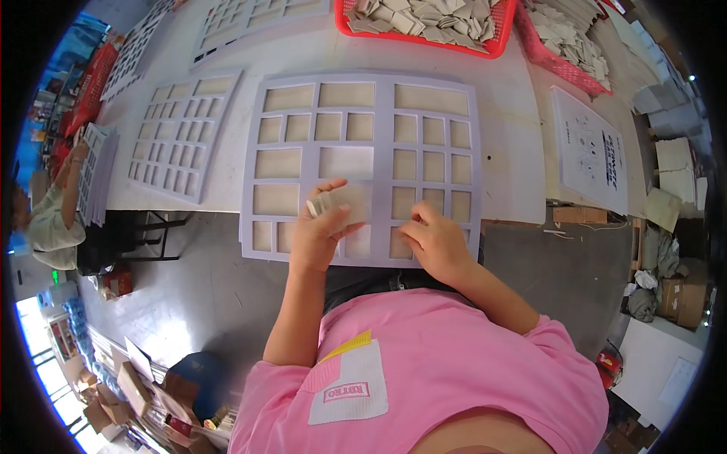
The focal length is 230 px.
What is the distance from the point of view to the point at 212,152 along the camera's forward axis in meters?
0.429

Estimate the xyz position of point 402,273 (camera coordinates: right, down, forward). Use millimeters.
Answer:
(64, 81, 414)

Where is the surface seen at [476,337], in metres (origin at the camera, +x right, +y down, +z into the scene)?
(0.125, 0.125, 0.227)

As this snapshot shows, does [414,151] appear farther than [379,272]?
No

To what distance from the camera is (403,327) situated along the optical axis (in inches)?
10.26

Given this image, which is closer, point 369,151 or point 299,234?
point 299,234

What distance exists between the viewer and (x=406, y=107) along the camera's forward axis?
14.34 inches

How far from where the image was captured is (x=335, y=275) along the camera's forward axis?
1.478ft

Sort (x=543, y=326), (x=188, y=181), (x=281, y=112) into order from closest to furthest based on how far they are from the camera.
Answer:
(x=543, y=326)
(x=281, y=112)
(x=188, y=181)

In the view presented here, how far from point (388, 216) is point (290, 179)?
0.176 m

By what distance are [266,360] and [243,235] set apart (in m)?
0.226

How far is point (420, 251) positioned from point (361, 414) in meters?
0.231

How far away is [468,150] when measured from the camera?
0.371m

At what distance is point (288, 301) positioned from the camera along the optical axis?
0.306 metres

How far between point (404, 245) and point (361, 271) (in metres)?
0.105

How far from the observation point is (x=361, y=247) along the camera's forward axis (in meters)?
0.388

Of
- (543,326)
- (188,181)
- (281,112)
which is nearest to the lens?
(543,326)

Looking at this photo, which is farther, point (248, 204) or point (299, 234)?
point (248, 204)

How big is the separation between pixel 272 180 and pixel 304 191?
0.204 feet

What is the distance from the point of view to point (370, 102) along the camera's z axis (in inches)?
14.56

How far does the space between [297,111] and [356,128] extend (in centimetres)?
11.5

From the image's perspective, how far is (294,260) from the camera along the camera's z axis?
0.302 m

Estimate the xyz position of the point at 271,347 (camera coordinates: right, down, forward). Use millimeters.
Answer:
(-148, 185, 306)
